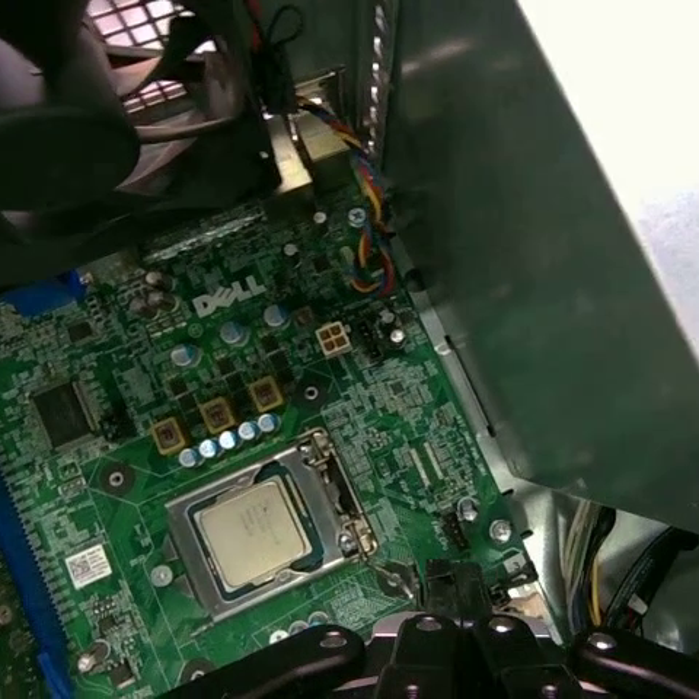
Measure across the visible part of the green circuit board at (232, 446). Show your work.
Physical span ~ 15.8 cm
Edge pixels: (25, 526), (441, 367)
Apparent span = sqrt((441 - 25)**2 + (526 - 367)**2) = 445 px
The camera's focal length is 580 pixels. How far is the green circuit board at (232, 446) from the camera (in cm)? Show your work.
Depth = focal length * physical span / apparent span = 580 * 15.8 / 445 = 20.6 cm
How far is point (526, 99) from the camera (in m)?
0.097
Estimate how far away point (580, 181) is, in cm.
9.2
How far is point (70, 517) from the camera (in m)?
0.200
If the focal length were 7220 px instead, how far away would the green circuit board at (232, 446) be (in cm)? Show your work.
Depth = focal length * physical span / apparent span = 7220 * 15.8 / 445 = 256.4 cm
